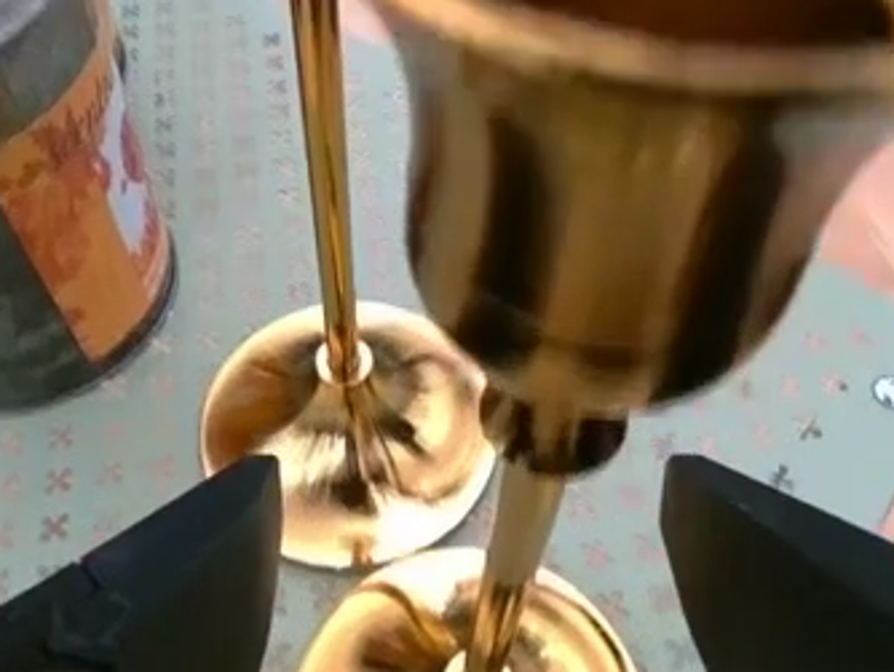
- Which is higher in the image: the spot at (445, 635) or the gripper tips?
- The gripper tips.
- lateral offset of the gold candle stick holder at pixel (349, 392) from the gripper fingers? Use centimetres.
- Left 2.1 cm.
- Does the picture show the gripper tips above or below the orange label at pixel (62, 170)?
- Below.
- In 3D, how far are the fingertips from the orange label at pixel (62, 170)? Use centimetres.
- 10.5 cm.
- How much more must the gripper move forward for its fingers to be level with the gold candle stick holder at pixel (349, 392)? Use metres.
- 0.068 m.
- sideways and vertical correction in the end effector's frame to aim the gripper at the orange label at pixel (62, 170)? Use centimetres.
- Left 7.4 cm, up 3.2 cm.
